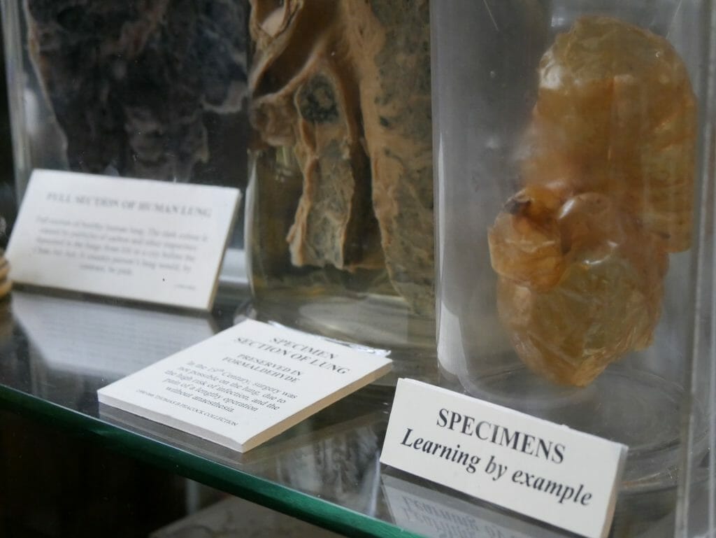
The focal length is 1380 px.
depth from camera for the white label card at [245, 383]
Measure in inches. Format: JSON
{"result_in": 21.9}

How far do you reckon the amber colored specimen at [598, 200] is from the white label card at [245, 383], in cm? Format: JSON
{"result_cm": 17.1}

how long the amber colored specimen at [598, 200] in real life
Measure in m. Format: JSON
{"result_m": 0.122}

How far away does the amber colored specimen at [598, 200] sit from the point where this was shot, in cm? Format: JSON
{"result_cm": 46.3}

